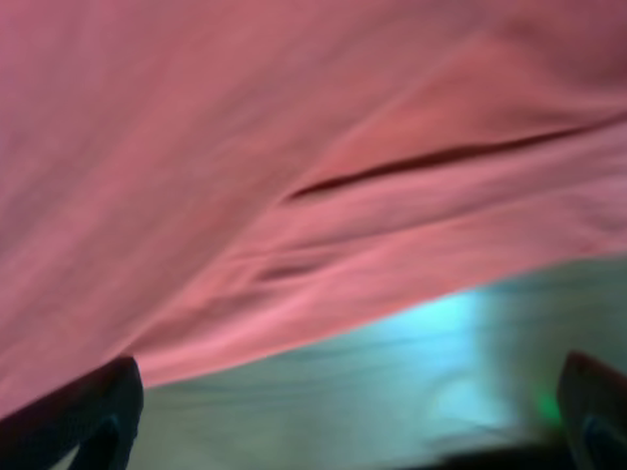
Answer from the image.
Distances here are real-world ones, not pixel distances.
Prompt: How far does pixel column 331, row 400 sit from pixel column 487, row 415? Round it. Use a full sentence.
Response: The vector from pixel column 487, row 415 to pixel column 331, row 400 has a length of 11 centimeters.

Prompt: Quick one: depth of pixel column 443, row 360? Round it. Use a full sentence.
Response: Seen from the camera, pixel column 443, row 360 lies at a depth of 26 centimeters.

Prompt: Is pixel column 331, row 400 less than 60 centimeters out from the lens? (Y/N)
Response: Y.

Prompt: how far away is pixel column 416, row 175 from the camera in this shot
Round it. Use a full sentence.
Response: The image puts pixel column 416, row 175 at a depth of 20 centimeters.

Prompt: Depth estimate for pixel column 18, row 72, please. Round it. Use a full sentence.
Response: As far as I can tell, pixel column 18, row 72 is 20 centimeters from the camera.

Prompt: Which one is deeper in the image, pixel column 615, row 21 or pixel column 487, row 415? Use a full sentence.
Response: Comparing pixel column 487, row 415 with pixel column 615, row 21, the object at greater depth is pixel column 487, row 415.

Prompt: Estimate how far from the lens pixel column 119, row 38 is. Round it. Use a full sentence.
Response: The estimated depth of pixel column 119, row 38 from the camera is 19 centimeters.

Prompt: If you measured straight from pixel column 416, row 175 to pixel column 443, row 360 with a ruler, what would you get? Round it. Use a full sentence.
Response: The 3D distance between pixel column 416, row 175 and pixel column 443, row 360 comes to 13 centimeters.

